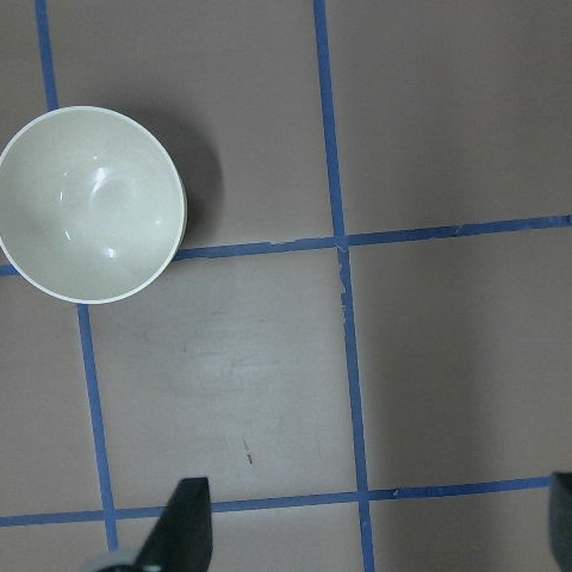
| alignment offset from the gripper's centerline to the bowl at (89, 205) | left by 233 mm and up by 93 mm |
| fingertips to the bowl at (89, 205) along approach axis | 346 mm |
